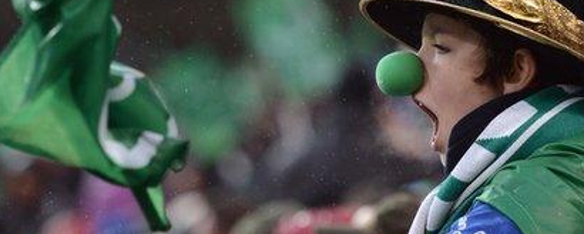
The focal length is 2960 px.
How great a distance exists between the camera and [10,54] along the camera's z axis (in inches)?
224

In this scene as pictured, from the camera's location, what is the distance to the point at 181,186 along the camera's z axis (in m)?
5.68

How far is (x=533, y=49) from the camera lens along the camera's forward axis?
3.44 meters

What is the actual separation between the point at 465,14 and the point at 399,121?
79.0 inches

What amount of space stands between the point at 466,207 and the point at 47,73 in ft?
8.06

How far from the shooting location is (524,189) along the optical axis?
3.04 meters

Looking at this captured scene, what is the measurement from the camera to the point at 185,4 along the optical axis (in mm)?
5617

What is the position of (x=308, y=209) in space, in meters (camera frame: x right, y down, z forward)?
(0.03, 0.17, 5.53)

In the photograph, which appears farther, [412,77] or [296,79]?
[296,79]

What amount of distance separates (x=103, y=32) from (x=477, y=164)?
241 cm

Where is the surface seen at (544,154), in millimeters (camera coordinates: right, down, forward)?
(274, 41, 3210)

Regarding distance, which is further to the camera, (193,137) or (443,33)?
(193,137)

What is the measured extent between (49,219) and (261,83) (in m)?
0.60

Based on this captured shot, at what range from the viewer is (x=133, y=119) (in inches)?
222

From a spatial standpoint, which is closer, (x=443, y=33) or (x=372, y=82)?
(x=443, y=33)

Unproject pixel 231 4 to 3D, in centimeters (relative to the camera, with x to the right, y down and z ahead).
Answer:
(-11, -21, 554)

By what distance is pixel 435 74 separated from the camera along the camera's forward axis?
349cm

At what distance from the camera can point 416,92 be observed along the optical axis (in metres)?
3.53

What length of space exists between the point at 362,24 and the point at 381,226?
371 millimetres

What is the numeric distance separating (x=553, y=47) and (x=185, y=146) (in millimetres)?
2368

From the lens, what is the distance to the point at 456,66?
347cm
